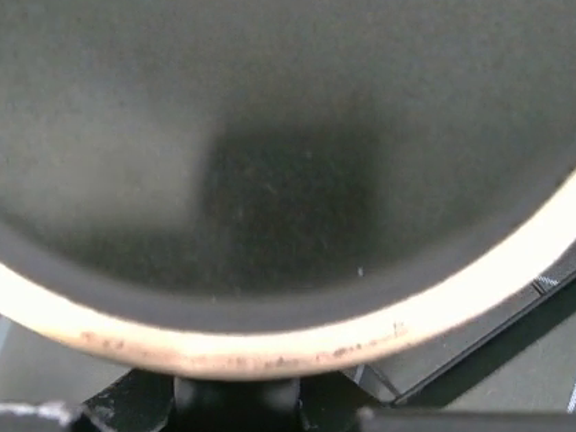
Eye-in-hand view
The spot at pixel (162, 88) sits 6.1 cm from the camera.
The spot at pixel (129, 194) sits 5.9 cm from the camera.
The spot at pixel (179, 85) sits 6.1 cm from the camera.
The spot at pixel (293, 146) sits 6.1 cm from the camera.
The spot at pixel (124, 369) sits 30.3 cm from the camera.
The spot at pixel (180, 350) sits 5.9 cm from the camera.
